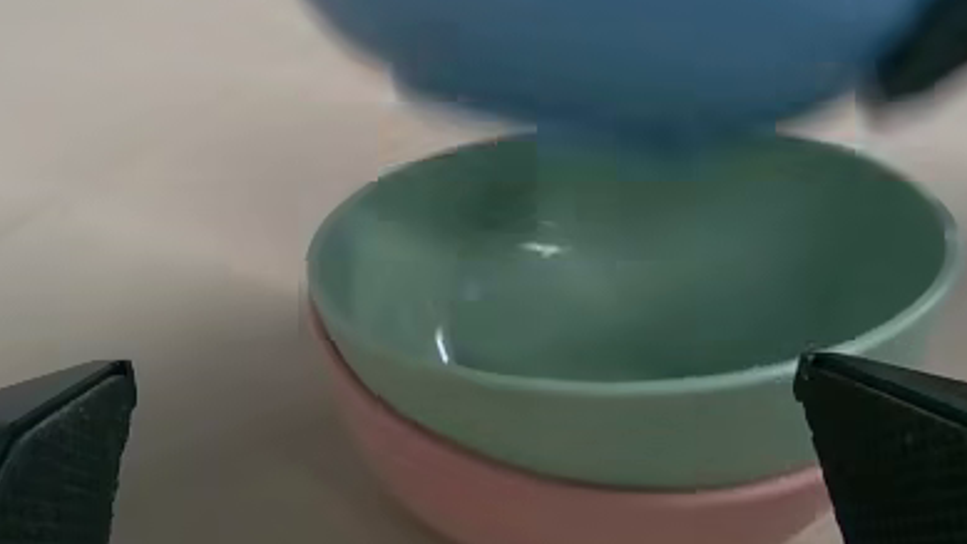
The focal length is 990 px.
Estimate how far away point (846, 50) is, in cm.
15.8
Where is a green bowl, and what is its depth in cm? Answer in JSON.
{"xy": [585, 314], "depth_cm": 26.3}
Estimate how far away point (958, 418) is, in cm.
7.5
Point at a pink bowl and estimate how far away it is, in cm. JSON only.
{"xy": [572, 535], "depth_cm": 17.4}
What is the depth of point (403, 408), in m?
0.18
